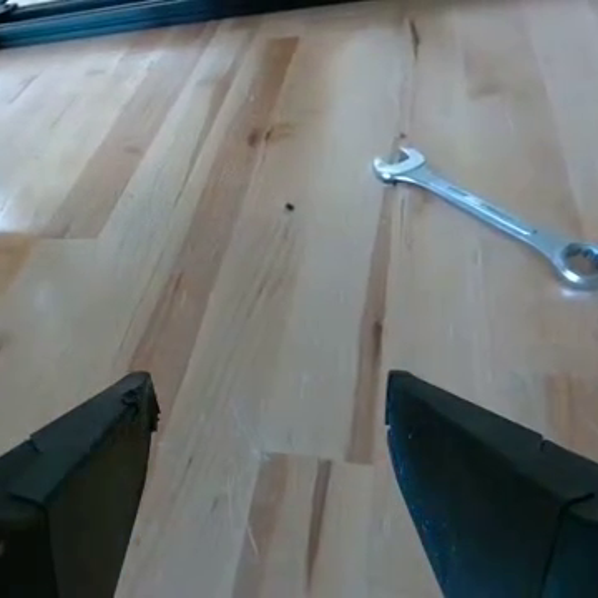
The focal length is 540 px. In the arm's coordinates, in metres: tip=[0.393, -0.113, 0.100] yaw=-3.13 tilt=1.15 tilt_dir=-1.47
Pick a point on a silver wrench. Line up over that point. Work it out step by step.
Silver wrench: at (582, 263)
Spot straight below the gripper: (319, 574)
Gap right in the image ≈ 0.134 m
Gap up in the image ≈ 0.119 m
Image right, in the arm's axes = (cos(yaw), sin(yaw)) = (cos(-3.13), sin(-3.13)) = (-1.000, -0.012)
Image up, in the arm's axes = (-sin(yaw), cos(yaw)) = (0.012, -1.000)
Move = gap right × image right + gap up × image up = 0.134 × (-1.000, -0.012) + 0.119 × (0.012, -1.000) = (-0.133, -0.121) m
Goal = tip + move = (0.393, -0.113) + (-0.133, -0.121) = (0.260, -0.234) m
Distance to move = √((-0.133)² + (-0.121)²) = 0.180 m
Lined up before moving (within 0.02 m)? 0.180 ≥ 0.02, so no
